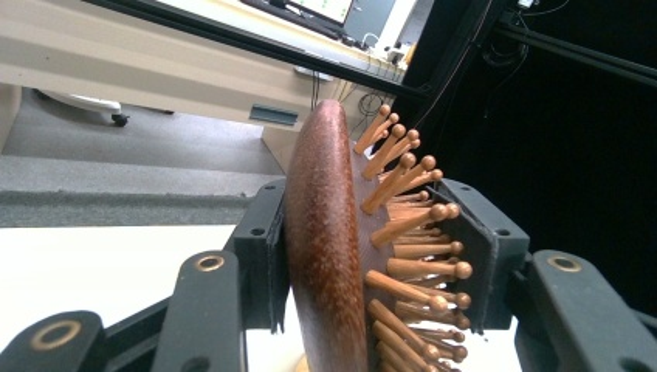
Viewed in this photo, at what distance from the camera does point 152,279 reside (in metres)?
0.285

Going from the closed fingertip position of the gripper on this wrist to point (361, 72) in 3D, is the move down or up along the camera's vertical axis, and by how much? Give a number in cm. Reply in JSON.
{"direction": "up", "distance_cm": 39.0}

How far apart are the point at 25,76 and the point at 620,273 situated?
6.024 ft

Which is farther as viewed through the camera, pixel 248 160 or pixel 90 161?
pixel 248 160

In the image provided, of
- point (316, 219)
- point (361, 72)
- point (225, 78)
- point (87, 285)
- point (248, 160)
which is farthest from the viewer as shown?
point (248, 160)

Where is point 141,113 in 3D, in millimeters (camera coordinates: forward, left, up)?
(1775, 996, 384)

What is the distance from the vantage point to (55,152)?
1.287 meters

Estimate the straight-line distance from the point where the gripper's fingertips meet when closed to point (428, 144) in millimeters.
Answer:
1342

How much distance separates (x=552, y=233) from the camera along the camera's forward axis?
1.123 metres

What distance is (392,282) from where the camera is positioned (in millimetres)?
85

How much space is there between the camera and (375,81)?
1169 mm

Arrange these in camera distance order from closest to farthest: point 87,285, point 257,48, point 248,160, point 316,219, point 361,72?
1. point 316,219
2. point 87,285
3. point 257,48
4. point 361,72
5. point 248,160

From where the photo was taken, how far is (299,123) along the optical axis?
4.962 feet

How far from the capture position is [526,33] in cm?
112.3

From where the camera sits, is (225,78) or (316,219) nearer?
(316,219)

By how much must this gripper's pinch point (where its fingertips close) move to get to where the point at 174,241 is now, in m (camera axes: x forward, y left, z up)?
(0.228, 0.167, -0.048)

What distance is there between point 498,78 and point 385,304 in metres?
1.426

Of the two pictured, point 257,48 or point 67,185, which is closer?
point 257,48

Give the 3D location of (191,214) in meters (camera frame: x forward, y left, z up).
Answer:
(1.300, 0.534, -0.110)

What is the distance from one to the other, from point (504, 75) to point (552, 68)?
0.169 m

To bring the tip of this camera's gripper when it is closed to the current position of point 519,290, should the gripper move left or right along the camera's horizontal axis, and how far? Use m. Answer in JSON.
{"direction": "right", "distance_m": 0.034}

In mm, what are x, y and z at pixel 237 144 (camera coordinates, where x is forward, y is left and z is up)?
(1914, 521, 235)

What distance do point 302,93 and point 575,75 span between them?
96.6 centimetres

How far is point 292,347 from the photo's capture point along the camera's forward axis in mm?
275

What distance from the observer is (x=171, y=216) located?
1.253 metres

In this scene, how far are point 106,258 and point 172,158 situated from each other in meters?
1.381

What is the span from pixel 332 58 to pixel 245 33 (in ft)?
1.735
